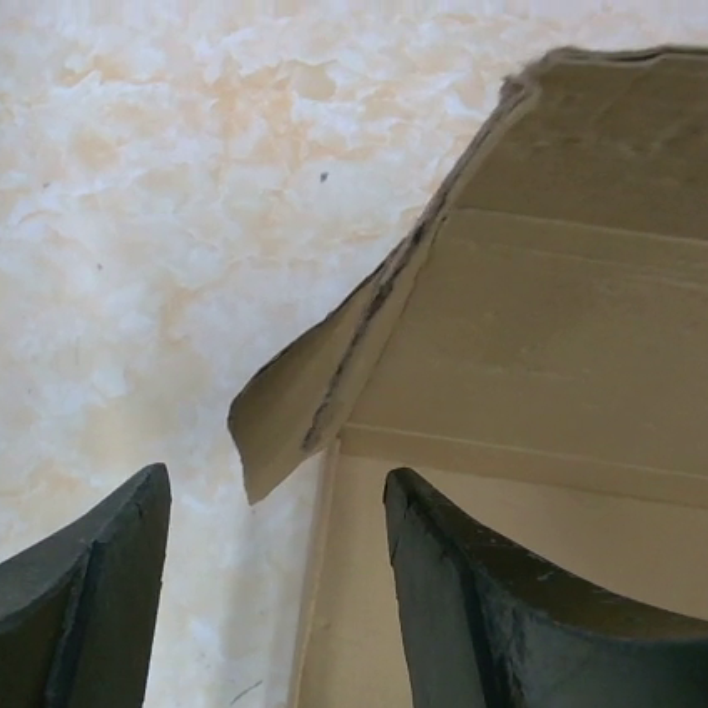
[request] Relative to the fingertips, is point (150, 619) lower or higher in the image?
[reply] lower
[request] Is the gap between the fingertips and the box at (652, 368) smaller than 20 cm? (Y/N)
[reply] Y
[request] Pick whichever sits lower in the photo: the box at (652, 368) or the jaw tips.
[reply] the jaw tips
